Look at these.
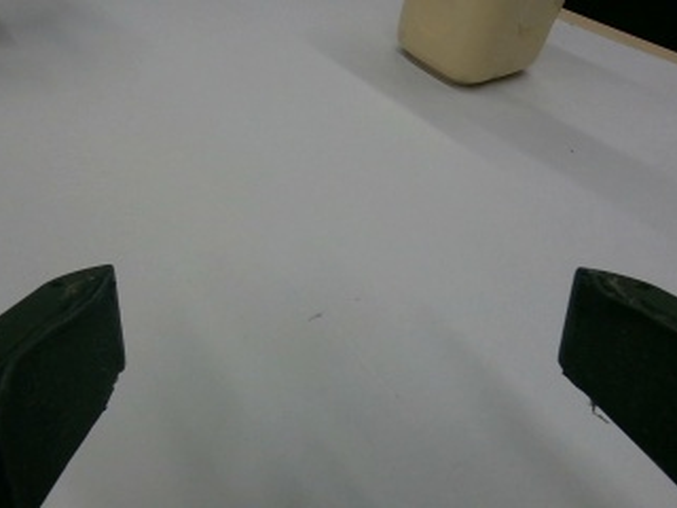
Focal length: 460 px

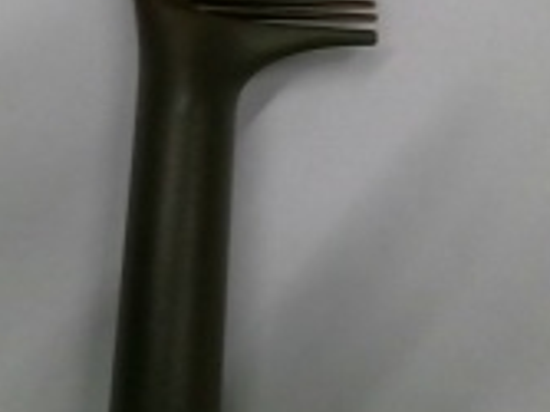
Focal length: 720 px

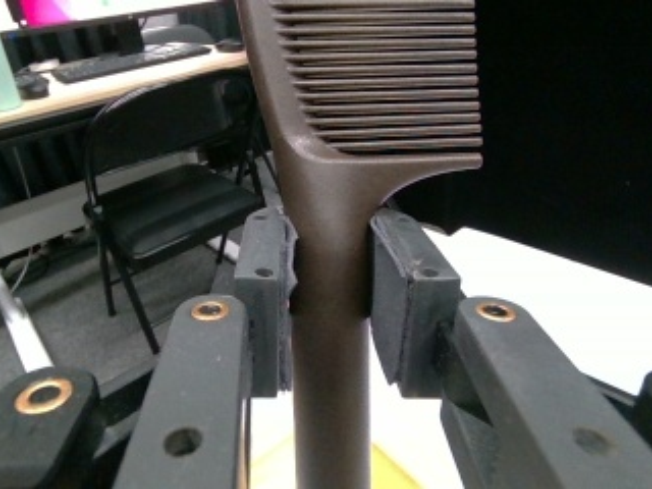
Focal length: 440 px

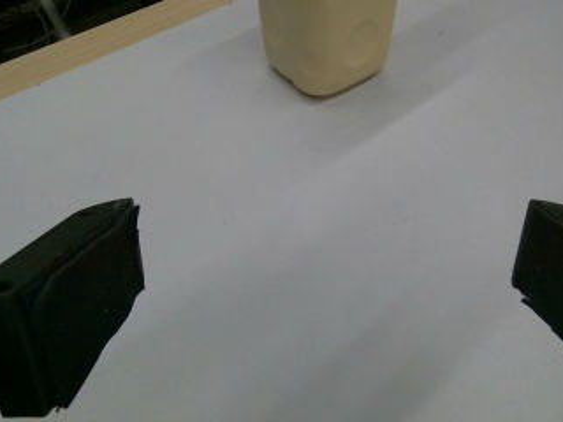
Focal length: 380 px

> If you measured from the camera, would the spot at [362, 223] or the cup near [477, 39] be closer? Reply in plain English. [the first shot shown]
I'd say the spot at [362, 223].
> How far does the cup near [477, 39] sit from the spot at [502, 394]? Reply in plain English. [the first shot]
It's about 222 millimeters.
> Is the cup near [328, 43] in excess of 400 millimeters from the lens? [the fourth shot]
no
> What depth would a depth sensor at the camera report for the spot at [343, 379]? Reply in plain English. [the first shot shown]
Approximately 160 millimeters.
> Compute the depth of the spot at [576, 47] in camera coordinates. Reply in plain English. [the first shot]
It's roughly 381 millimeters from the lens.
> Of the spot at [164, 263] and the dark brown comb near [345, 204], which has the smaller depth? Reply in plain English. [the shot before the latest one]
Looks like the dark brown comb near [345, 204].
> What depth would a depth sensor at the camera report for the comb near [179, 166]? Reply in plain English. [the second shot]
The comb near [179, 166] sits about 128 millimeters away.
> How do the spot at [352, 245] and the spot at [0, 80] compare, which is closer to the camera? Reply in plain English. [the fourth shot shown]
Closer: the spot at [352, 245]
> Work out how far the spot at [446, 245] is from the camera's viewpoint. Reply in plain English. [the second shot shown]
It's 140 millimeters away.
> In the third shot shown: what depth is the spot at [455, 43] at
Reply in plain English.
97 millimeters, roughly.
